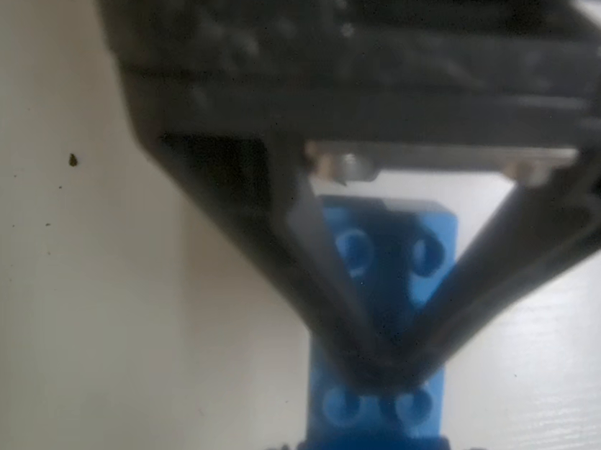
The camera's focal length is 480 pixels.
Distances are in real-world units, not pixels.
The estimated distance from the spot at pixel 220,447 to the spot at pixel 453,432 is 9.2 centimetres.
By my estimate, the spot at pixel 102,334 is 18.7 centimetres from the camera.
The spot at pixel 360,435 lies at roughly 9.2 centimetres from the camera.
